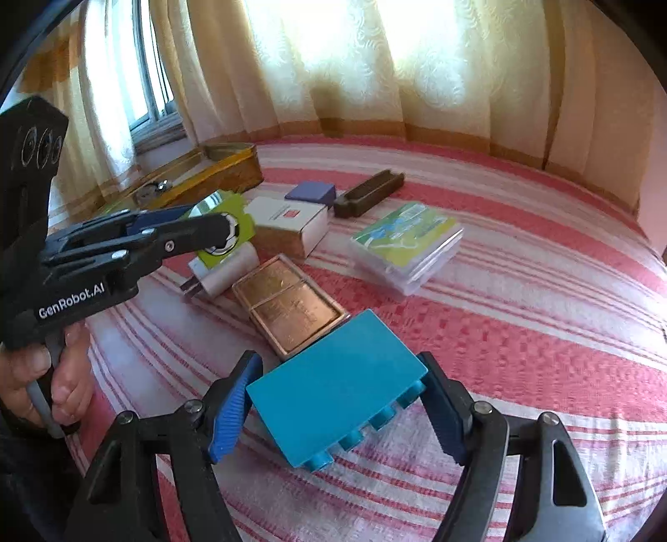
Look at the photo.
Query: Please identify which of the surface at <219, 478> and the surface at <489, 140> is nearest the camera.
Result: The surface at <219, 478> is closer.
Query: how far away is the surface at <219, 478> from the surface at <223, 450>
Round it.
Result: It's about 5 cm.
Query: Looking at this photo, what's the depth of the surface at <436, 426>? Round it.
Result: Roughly 8 cm from the viewpoint.
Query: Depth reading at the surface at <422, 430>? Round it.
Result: Roughly 10 cm.
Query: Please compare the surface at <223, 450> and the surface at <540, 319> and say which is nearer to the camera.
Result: The closer one is the surface at <223, 450>.
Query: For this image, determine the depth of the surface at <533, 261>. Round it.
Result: Estimated at 17 cm.
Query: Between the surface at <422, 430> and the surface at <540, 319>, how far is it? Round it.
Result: ~11 cm
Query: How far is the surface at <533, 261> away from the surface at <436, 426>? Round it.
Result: My estimate is 17 cm.
